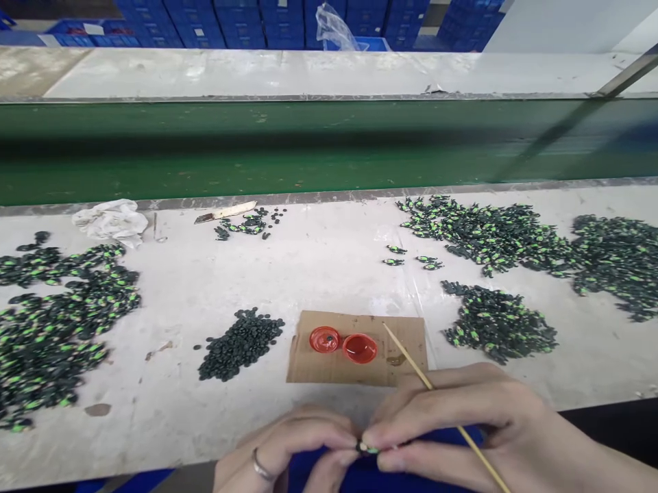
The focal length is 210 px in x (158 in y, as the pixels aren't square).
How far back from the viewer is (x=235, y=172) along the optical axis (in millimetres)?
410

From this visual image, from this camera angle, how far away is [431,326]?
0.29 meters

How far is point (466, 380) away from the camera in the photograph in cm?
13.4

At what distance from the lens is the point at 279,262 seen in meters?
0.32

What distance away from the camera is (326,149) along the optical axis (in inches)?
18.54

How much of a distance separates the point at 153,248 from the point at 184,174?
0.682 ft

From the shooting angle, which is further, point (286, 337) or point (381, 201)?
point (381, 201)

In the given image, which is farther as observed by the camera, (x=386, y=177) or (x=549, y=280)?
(x=386, y=177)

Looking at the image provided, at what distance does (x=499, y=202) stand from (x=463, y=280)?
222 millimetres

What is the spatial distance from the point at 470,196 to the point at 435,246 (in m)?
0.16

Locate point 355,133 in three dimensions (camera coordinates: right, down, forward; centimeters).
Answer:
(6.0, -35.0, 49.8)

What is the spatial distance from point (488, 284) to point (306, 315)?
274 mm

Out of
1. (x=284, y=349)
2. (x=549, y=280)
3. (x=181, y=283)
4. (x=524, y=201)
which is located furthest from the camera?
(x=524, y=201)

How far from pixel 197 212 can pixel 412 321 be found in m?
0.39

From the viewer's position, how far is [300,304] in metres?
0.29

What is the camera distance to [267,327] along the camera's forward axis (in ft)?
0.88

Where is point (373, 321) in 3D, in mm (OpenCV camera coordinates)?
(57, 130, 280)

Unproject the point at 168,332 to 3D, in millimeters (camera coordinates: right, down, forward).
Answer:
(-203, 143, 263)

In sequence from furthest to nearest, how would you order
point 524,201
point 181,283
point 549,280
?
point 524,201
point 549,280
point 181,283

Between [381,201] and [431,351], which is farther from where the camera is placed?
[381,201]

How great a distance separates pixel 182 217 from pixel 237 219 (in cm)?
9.1

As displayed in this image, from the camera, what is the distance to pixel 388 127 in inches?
20.05

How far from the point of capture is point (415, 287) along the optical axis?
0.31m
